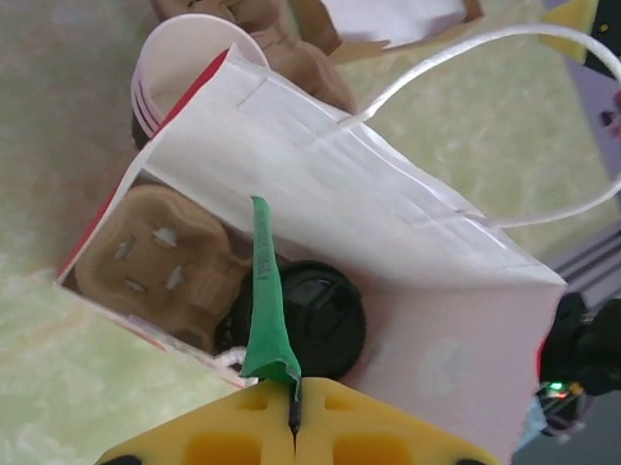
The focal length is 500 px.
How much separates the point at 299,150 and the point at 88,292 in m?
0.21

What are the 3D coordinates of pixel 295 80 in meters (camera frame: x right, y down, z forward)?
(-0.015, -0.147, 0.481)

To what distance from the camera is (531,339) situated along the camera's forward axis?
263 millimetres

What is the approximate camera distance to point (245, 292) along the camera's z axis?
1.305 feet

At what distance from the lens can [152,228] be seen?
42.0cm

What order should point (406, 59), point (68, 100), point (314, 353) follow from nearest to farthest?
1. point (314, 353)
2. point (68, 100)
3. point (406, 59)

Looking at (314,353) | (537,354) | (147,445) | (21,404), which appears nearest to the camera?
(147,445)

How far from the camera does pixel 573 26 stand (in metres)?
0.25

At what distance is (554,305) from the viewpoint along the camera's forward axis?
10.29 inches

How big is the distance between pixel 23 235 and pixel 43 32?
173 millimetres

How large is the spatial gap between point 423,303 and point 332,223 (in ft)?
0.28

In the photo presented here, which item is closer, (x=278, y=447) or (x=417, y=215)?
(x=278, y=447)

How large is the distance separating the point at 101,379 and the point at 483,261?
306mm

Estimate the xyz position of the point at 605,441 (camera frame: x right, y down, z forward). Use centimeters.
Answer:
(38.5, 27.3, 67.3)

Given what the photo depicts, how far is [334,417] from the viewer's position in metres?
0.07

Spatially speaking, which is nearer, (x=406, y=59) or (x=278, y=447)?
(x=278, y=447)

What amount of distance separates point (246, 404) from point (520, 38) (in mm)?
721

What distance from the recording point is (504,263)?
273mm

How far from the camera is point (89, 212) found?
408 millimetres

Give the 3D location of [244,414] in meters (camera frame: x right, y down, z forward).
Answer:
(-0.010, 0.027, 0.075)

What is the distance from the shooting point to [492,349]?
0.918ft

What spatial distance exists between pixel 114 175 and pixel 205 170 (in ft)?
0.43

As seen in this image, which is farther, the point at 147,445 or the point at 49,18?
the point at 49,18
